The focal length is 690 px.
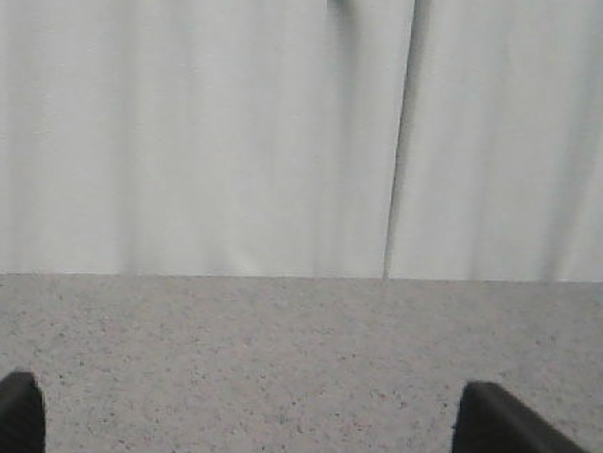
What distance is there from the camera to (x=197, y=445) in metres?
0.407

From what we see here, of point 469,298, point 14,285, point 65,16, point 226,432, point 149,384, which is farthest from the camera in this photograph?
point 469,298

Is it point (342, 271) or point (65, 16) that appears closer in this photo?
point (65, 16)

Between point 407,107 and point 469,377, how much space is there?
25.0 cm

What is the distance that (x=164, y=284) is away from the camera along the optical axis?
0.614m

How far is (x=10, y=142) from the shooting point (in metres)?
0.548

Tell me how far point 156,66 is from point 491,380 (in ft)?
1.212

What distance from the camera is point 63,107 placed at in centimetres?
55.6

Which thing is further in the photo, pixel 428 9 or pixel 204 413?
pixel 428 9

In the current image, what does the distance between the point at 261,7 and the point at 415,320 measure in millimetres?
296

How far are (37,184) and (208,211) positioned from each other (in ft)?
0.493

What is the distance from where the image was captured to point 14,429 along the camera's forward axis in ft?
0.314

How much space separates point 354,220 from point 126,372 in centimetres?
27.7

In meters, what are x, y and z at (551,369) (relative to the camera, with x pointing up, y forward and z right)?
(-0.111, 0.554, 0.193)

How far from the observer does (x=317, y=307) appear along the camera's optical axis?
60.7cm

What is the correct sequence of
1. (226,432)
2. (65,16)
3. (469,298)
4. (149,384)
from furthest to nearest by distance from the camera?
(469,298), (65,16), (149,384), (226,432)

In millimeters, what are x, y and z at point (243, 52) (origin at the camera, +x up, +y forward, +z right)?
(148, 586, -50)

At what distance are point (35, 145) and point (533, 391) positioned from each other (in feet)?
1.417

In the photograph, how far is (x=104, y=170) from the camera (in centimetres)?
58.6

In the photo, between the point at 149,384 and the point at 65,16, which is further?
the point at 65,16

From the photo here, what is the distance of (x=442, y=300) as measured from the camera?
654 mm

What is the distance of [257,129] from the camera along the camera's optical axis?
2.001 ft

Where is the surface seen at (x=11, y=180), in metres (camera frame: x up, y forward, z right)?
(0.038, 0.561, -0.240)
